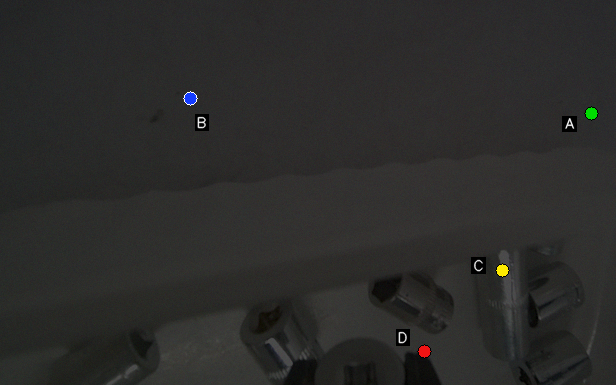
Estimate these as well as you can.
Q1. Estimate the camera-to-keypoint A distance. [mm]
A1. approx. 132 mm

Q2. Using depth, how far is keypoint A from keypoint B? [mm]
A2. approx. 134 mm

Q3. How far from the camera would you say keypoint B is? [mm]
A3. approx. 100 mm

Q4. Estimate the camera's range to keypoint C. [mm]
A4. approx. 138 mm

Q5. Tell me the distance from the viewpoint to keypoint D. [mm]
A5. approx. 149 mm

